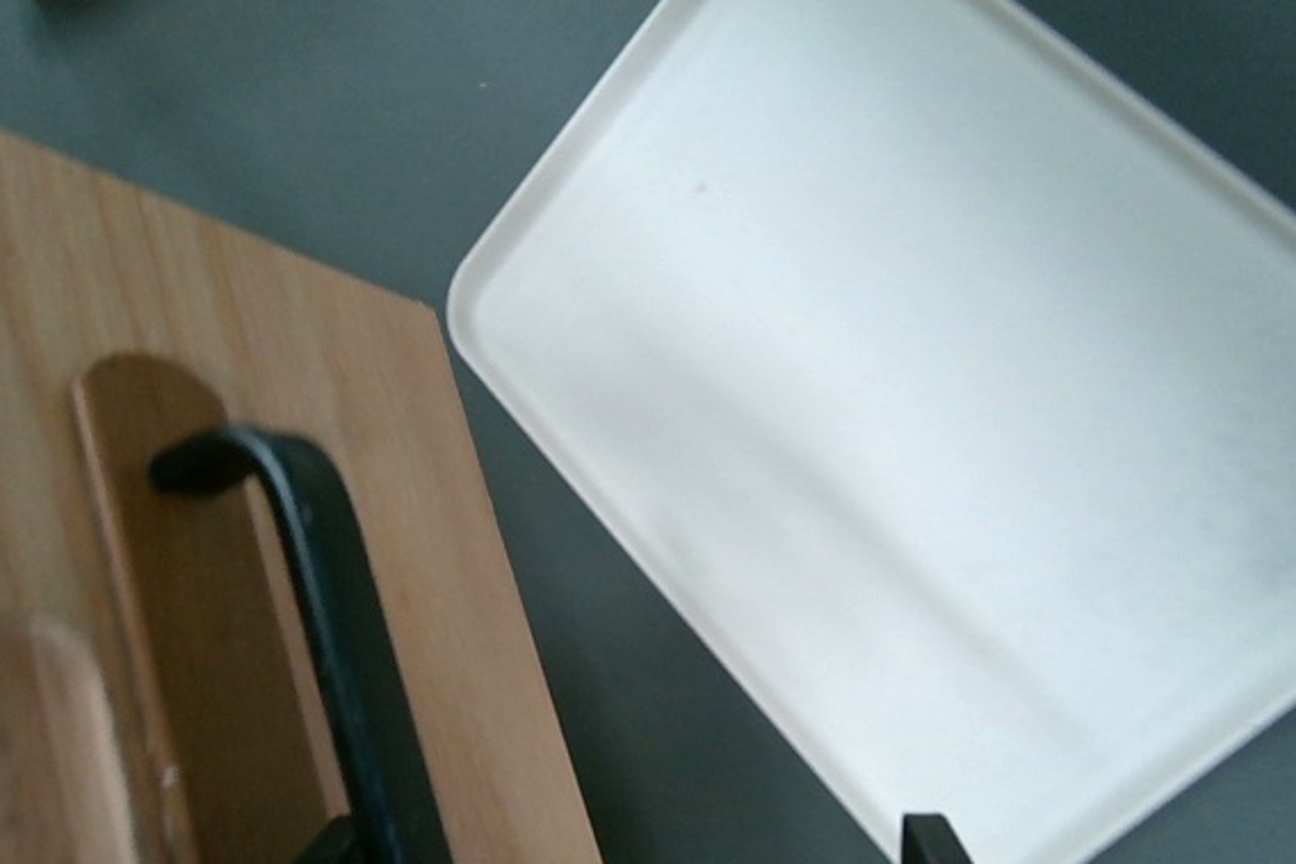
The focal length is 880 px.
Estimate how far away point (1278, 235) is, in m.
0.31
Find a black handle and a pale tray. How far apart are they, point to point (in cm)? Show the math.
Black handle: pixel (361, 710), depth ≈ 12.9 cm
Pale tray: pixel (952, 436), depth ≈ 35.2 cm
Offset across the image ≈ 16.7 cm
Depth offset = 35.2 - 12.9 = 22.3 cm
Straight-line distance = √(offset across the image² + depth offset²) = √(16.7² + 22.3²) = 27.9 cm
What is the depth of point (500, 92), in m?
0.43
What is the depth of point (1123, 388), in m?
0.33
